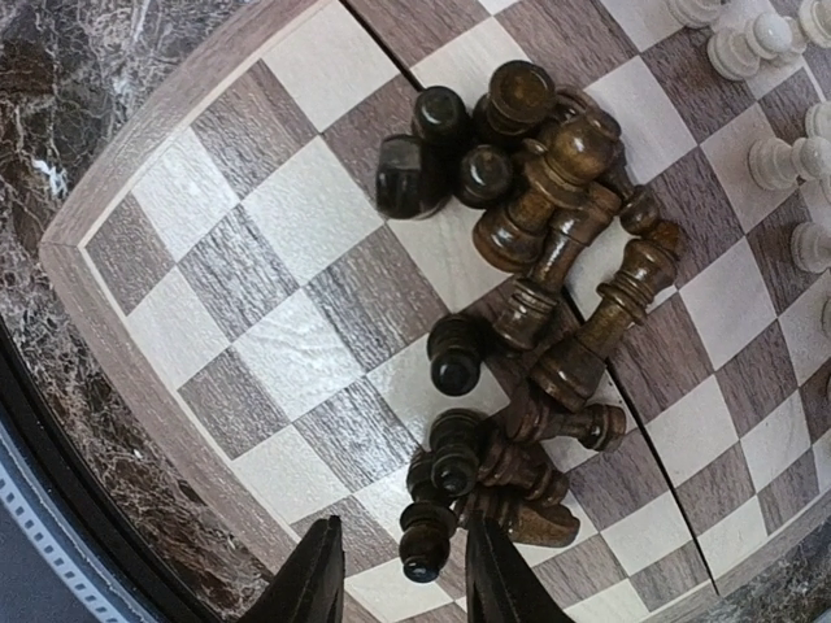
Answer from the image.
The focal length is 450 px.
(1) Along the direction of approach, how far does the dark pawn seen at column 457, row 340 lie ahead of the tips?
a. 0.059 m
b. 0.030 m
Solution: b. 0.030 m
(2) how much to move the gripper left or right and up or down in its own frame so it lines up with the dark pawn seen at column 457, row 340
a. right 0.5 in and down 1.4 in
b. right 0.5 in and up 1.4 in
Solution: b. right 0.5 in and up 1.4 in
